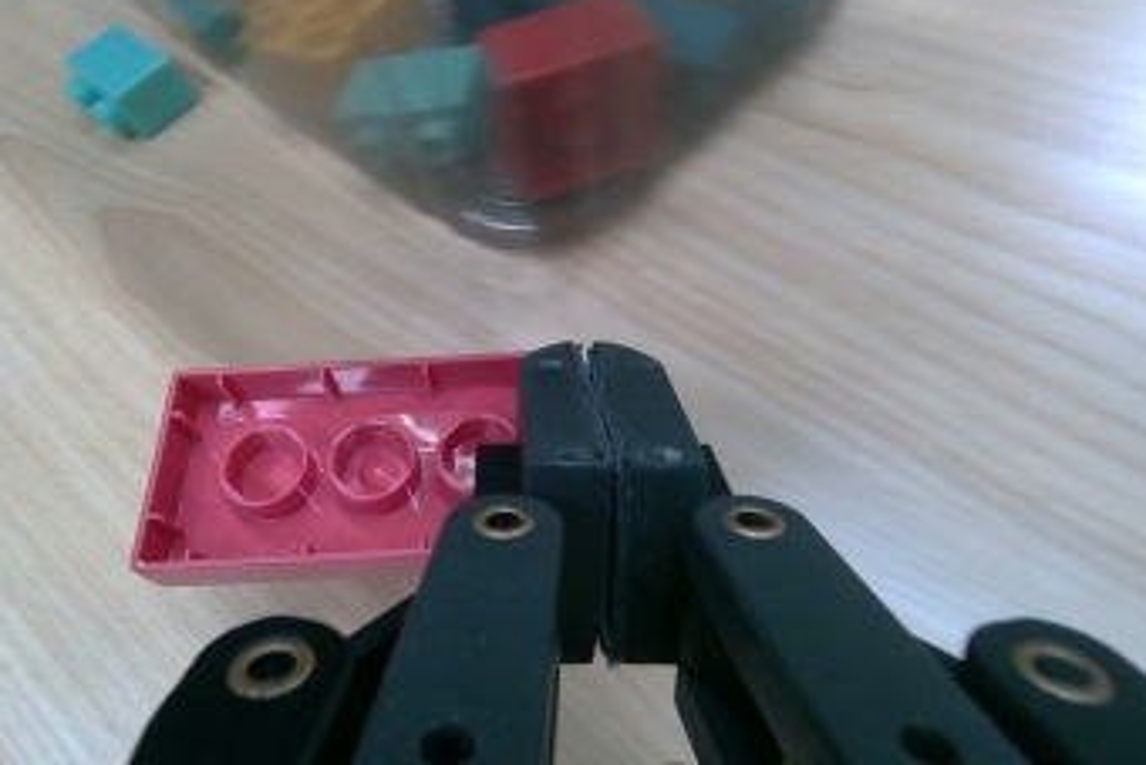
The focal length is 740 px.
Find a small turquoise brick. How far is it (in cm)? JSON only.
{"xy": [129, 89], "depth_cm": 19.6}
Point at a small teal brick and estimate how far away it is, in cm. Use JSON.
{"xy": [197, 11], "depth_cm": 23.7}
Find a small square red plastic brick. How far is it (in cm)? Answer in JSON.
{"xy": [588, 123], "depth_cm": 15.5}
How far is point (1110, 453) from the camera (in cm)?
12.1
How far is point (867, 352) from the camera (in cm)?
13.7
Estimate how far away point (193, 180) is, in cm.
19.5
